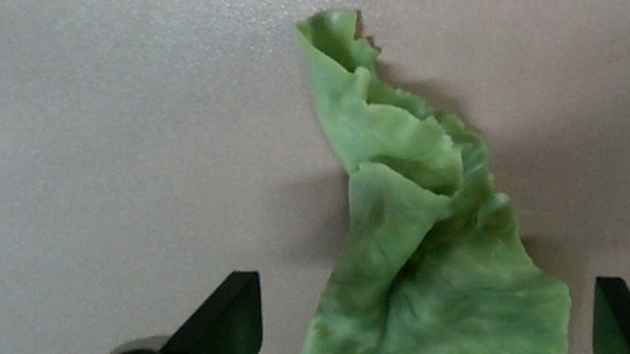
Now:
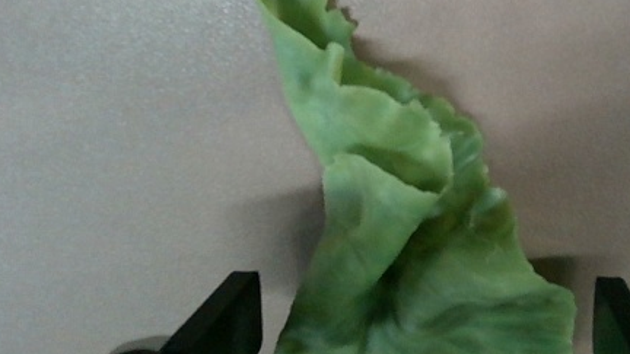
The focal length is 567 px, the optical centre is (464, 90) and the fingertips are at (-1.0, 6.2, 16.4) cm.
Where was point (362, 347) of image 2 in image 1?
[382, 332]
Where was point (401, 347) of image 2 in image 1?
[416, 334]
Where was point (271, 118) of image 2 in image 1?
[303, 131]
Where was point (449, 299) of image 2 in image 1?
[459, 289]
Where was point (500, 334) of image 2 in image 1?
[504, 324]
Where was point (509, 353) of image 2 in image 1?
[512, 342]
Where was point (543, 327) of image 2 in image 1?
[541, 317]
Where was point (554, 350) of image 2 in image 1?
[552, 339]
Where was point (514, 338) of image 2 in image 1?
[515, 328]
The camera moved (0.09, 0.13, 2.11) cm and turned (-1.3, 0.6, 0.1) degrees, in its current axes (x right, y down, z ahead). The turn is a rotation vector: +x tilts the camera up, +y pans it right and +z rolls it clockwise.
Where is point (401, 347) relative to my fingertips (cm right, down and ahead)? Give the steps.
Same point in image 1: (416, 334)
Lens distortion: small
Without the rotation = (416, 334) rotated by (1.3, -0.6, -0.1) degrees = (411, 319)
Shift in y = 319 - 347 = -28 px
Pixels from centre = 319 - 90 = 229 px
Depth = (focal length * move down - pixels from centre * move ahead) / shift = (567 * 0.13 - 229 * 2.11) / (-28) = (73.71 - 483.19) / (-28) = -409.48 / (-28) = 14.6 cm
Right of the camera = (x - centre x) * depth / focal length = (401 - 464) * 14.6 / 567 = -1.6 cm
Down from the camera = (y - centre y) * depth / focal length = (347 - 90) * 14.6 / 567 = 6.6 cm
From the fingertips = (right, down, depth) - fingertips = (-1.6, 6.6, 14.6) - (-1.0, 6.2, 16.4) = (-0.6, 0.4, -1.8) cm
Would the fingertips close on that exact spot? yes
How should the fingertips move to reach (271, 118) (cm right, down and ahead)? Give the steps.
Same point in image 1: (303, 131)
Lens distortion: small
Without the rotation = (303, 131) rotated by (1.3, -0.6, -0.1) degrees = (297, 118)
Shift in x = 297 - 271 = 26 px
Pixels from centre = 297 - 464 = -167 px
Depth = (focal length * move right - pixels from centre * move ahead) / shift = (567 * 0.09 - (-167) * 2.11) / 26 = (51.03 - (-352.37)) / 26 = 403.4 / 26 = 15.5 cm
Right of the camera = (x - centre x) * depth / focal length = (271 - 464) * 15.5 / 567 = -5.3 cm
Down from the camera = (y - centre y) * depth / focal length = (118 - 90) * 15.5 / 567 = 0.8 cm
From the fingertips = (right, down, depth) - fingertips = (-5.3, 0.8, 15.5) - (-1.0, 6.2, 16.4) = (-4.3, -5.4, -0.9) cm
Would the fingertips close on that exact spot? no
